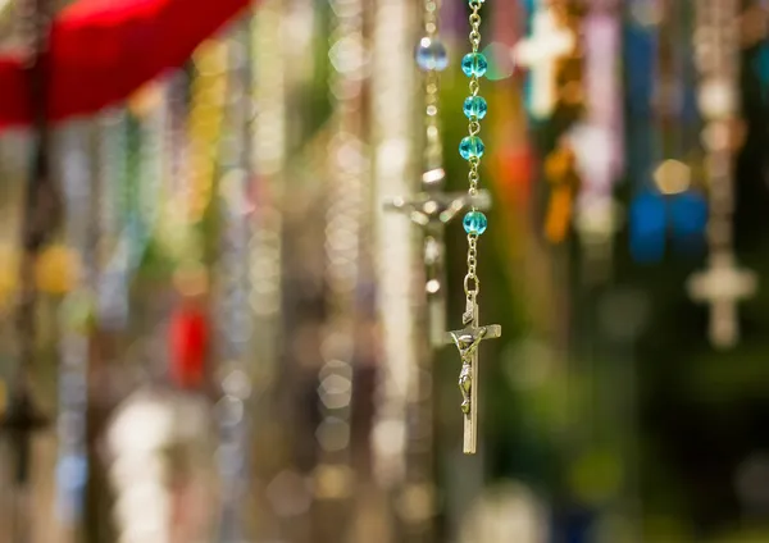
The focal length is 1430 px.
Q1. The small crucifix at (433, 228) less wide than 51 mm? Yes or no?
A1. Yes.

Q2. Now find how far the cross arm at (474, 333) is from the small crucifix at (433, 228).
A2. That's roughly 41 mm.

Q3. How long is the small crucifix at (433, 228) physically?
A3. My estimate is 46 mm.

